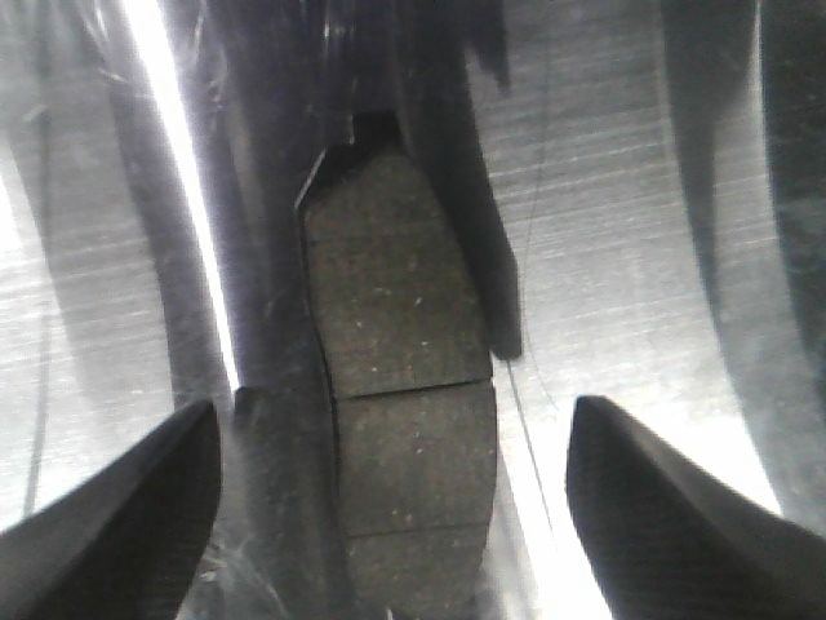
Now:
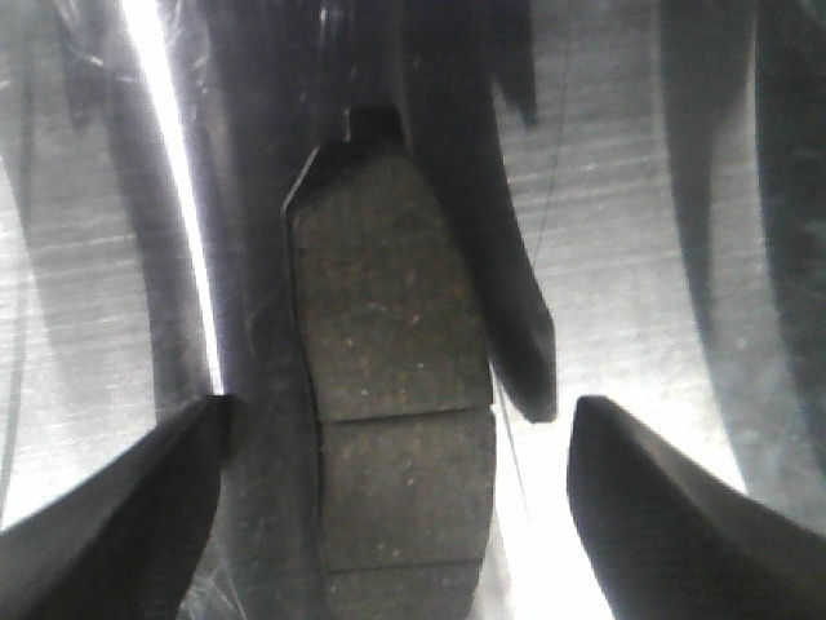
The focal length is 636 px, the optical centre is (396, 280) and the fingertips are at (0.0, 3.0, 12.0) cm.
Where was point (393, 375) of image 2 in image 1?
[400, 353]
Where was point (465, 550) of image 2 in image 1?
[472, 514]
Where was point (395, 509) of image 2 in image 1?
[406, 477]
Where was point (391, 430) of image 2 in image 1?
[400, 404]
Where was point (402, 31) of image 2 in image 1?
[397, 45]
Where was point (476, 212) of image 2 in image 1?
[470, 203]
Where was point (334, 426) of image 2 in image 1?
[348, 402]
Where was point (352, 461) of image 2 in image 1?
[366, 433]
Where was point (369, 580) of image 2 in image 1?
[385, 544]
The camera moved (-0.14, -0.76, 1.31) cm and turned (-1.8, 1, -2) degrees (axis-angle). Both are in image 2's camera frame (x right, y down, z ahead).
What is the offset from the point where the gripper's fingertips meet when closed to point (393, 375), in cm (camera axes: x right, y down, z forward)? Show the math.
Match in image 1: (400, 353)
Lens distortion: small
With the camera's turn undone = (400, 353) rotated by (1.8, -1, 2) degrees = (387, 333)
Disparity in y = 333 − 375 = -42 px
Pixels from centre = 333 − 280 = 53 px
Depth = (focal length × move down − pixels from centre × move ahead) / disparity = (636 × (-0.76) − 53 × 1.31) / (-42) = (-483.36 − 69.43) / (-42) = -552.79 / (-42) = 13.2 cm
Right of the camera = (x − centre x) × depth / focal length = (393 − 396) × 13.2 / 636 = -0.1 cm
Down from the camera = (y − centre y) × depth / focal length = (375 − 280) × 13.2 / 636 = 2.0 cm
From the fingertips = (right, down, depth) − fingertips = (-0.1, 2.0, 13.2) − (0.0, 3.0, 12.0) = (-0.1, -1.0, 1.2) cm
Between the fingers? maybe
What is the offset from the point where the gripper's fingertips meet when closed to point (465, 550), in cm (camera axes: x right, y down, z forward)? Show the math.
Match in image 1: (472, 514)
Lens distortion: small
With the camera's turn undone = (472, 514) rotated by (1.8, -1, 2) degrees = (452, 493)
Disparity in y = 493 − 550 = -57 px
Pixels from centre = 493 − 280 = 213 px
Depth = (focal length × move down − pixels from centre × move ahead) / disparity = (636 × (-0.76) − 213 × 1.31) / (-57) = (-483.36 − 279.03) / (-57) = -762.39 / (-57) = 13.4 cm
Right of the camera = (x − centre x) × depth / focal length = (465 − 396) × 13.4 / 636 = 1.5 cm
Down from the camera = (y − centre y) × depth / focal length = (550 − 280) × 13.4 / 636 = 5.7 cm
From the fingertips = (right, down, depth) − fingertips = (1.5, 5.7, 13.4) − (0.0, 3.0, 12.0) = (1.5, 2.7, 1.4) cm
Between the fingers? no
